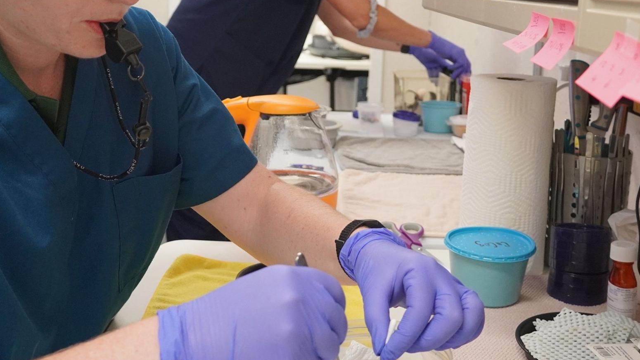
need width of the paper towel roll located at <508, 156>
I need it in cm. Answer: About 11.2 cm
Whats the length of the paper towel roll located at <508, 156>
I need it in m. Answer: About 0.262 m
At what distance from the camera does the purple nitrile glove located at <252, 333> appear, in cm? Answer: About 68.2 cm
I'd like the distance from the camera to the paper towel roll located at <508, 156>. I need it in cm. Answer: About 115.9 cm
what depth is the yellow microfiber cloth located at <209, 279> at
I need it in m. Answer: About 1.109 m
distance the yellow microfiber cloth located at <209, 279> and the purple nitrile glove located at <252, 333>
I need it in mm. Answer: About 435 mm
